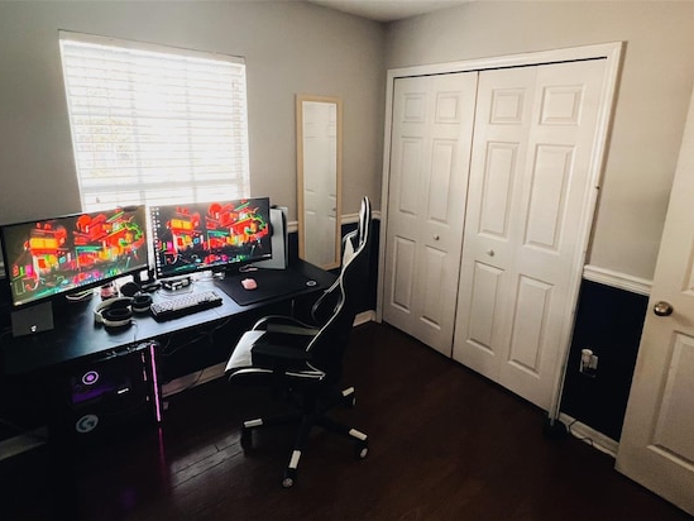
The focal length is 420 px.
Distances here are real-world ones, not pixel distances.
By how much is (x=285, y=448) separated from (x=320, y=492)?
1.09ft

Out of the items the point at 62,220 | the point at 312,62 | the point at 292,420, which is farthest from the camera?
the point at 312,62

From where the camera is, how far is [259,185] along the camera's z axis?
2.70m

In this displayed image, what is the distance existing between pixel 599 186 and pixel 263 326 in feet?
6.08

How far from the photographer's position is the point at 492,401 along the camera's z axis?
100 inches

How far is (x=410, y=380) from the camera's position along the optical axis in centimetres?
275

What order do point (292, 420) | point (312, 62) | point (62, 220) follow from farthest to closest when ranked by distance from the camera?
point (312, 62)
point (292, 420)
point (62, 220)

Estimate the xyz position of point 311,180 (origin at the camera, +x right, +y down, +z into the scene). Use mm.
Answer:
(-242, -556, 2910)

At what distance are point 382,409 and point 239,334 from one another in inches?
40.9

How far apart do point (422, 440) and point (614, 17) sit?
7.44 ft

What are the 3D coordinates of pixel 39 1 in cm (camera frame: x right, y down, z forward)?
(-131, -110, 186)

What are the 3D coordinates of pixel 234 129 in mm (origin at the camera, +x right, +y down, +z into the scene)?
(-679, -794, 2572)

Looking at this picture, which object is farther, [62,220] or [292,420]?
[292,420]

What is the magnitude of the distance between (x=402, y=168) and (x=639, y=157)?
5.13 feet

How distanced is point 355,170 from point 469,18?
4.06 feet

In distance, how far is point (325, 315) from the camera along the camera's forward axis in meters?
2.17

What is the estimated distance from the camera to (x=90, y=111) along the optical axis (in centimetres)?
208

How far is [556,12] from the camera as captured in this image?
206 cm

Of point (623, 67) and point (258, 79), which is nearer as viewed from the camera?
point (623, 67)

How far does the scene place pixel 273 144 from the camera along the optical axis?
2.69 metres

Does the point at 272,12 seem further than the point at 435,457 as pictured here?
Yes

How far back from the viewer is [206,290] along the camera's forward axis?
225cm

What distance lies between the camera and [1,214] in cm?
193
